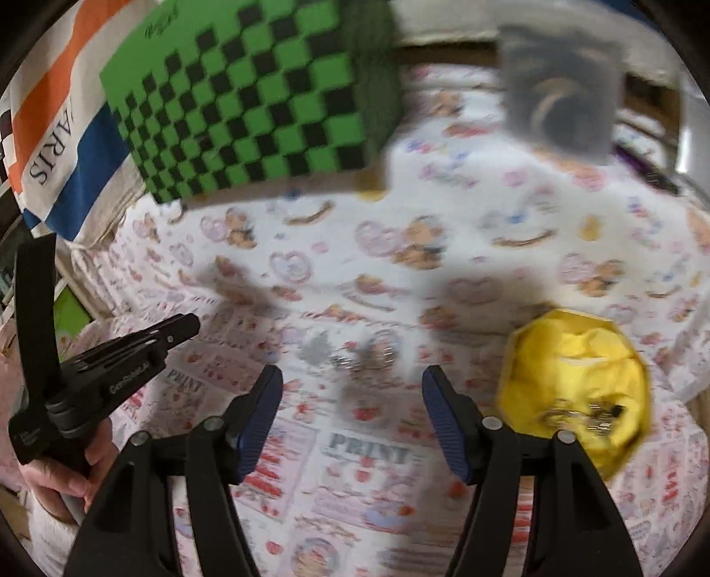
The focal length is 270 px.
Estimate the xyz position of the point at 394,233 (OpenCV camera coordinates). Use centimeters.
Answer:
(2.4, -3.8, 15.4)

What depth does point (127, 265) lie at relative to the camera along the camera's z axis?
0.29 metres

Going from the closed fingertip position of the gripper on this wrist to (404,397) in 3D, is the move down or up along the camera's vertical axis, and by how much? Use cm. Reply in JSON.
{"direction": "down", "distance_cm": 3.1}

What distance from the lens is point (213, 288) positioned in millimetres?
267

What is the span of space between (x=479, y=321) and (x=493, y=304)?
2.1 centimetres

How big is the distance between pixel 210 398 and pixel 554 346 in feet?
0.86

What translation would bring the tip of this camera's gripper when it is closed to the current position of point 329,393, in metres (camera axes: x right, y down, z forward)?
(-0.019, 0.032, 0.061)

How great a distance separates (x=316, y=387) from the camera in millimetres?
196

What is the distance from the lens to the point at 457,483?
0.418 ft

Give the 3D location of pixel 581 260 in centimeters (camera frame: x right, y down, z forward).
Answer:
(14.2, -2.4, 12.3)

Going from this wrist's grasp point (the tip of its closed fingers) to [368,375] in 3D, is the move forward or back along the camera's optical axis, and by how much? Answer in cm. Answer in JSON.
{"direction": "forward", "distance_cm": 6.6}

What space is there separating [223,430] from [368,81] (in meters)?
0.15

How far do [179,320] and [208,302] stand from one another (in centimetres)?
11.6

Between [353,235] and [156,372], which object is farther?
[353,235]

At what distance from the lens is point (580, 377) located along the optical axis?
13.2 cm

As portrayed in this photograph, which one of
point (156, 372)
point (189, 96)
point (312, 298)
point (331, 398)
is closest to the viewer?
point (189, 96)

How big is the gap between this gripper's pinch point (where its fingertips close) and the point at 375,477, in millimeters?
75

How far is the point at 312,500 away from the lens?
13.5 centimetres

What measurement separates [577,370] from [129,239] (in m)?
0.46

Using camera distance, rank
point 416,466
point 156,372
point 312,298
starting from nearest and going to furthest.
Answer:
point 156,372 → point 416,466 → point 312,298

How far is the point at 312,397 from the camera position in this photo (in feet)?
0.62

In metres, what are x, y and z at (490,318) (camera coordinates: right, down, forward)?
(0.102, 0.014, 0.182)

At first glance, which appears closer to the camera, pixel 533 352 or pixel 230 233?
pixel 533 352

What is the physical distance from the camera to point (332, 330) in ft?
0.75

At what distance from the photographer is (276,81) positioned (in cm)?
8.3

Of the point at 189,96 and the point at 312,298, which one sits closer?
the point at 189,96

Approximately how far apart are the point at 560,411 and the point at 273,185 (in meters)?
0.23
